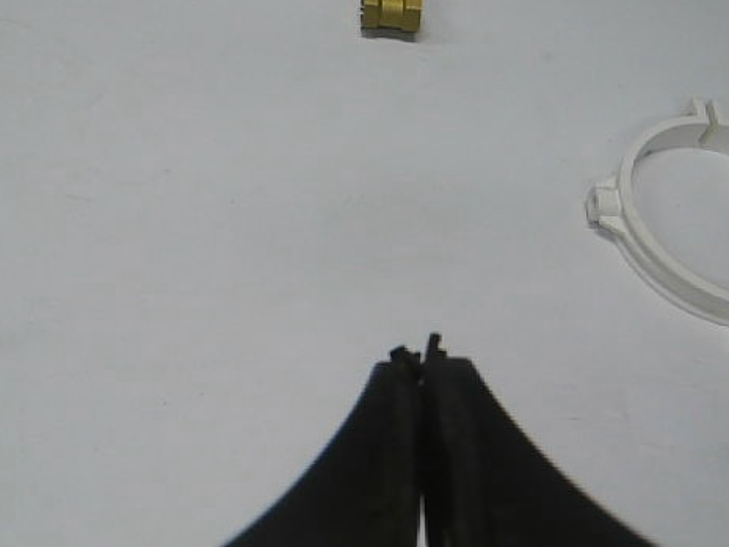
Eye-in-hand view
Relative to the camera, point (339, 273) sits at a depth of 14.4 in.
Relative to the camera, point (464, 251) sits at a depth of 14.9 in.
Relative to the camera, point (29, 358) sits at a depth of 13.0 in.
Relative to the camera, point (641, 365) sits at a depth of 14.1 in.
